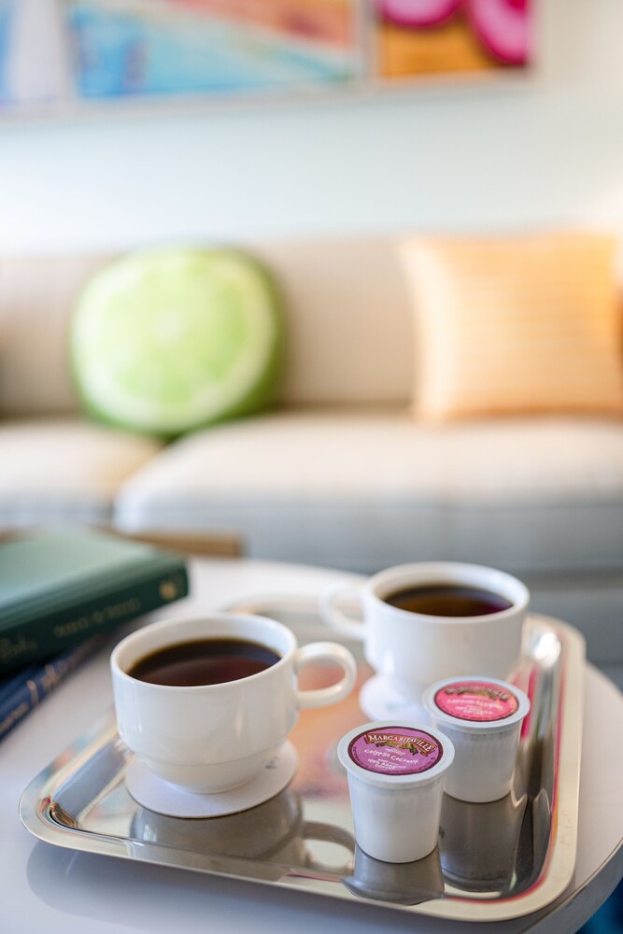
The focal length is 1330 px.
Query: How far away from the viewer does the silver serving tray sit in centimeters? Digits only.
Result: 65.9
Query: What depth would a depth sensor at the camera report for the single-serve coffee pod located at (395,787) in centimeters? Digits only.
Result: 58.9
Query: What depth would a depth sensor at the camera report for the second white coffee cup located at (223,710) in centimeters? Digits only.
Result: 63.1
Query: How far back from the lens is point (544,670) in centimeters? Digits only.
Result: 82.1
